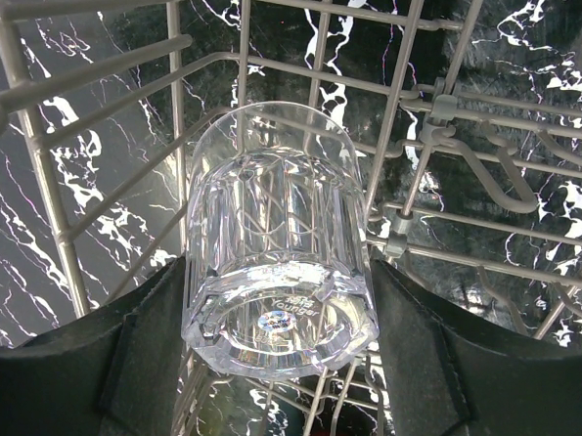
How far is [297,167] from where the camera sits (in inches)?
5.06

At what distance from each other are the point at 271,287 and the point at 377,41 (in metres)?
0.17

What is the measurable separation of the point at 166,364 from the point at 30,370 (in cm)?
5.8

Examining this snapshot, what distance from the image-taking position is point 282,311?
12.2cm

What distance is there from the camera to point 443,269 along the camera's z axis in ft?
0.93

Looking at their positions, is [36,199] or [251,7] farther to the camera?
[36,199]

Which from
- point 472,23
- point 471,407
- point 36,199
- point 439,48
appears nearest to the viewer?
point 471,407

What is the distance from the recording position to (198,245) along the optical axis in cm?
12.5

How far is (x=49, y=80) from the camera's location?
3.57 inches

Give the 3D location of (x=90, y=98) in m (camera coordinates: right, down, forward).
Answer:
(-0.143, -0.086, 0.270)

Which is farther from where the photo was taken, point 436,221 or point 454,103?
point 436,221

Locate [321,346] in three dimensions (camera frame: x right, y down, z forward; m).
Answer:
(0.010, 0.043, 0.128)

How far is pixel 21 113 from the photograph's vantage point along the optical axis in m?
0.09

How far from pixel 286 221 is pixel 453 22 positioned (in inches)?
6.12

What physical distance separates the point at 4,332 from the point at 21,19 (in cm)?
51.3

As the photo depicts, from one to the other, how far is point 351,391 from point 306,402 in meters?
0.06

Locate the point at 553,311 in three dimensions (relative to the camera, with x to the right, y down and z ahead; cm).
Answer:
(18.5, 6.6, 26.9)

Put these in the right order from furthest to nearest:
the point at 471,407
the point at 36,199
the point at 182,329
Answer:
the point at 36,199 → the point at 182,329 → the point at 471,407

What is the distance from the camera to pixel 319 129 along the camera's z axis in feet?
0.46

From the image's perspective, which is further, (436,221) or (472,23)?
(436,221)

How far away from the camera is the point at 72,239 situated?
0.11m

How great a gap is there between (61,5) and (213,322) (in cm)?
9.3

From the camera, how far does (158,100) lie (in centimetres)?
26.1
